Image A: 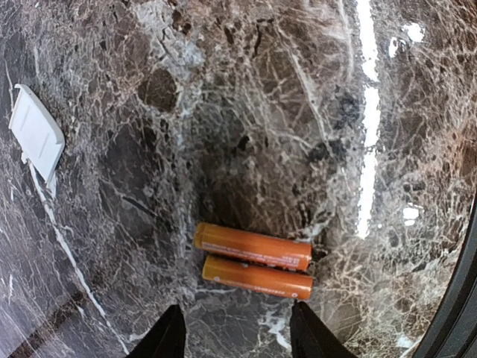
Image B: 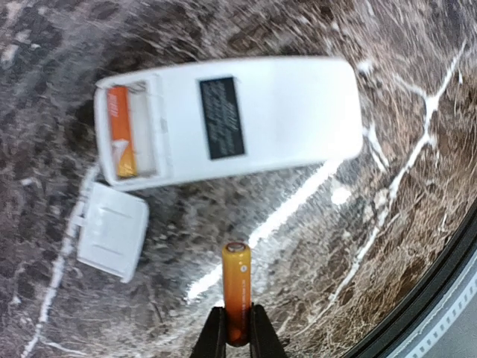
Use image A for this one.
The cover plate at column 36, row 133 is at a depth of 10.6 cm.
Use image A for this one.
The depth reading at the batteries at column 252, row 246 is 8.8 cm.
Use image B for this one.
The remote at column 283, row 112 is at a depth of 11.3 cm.
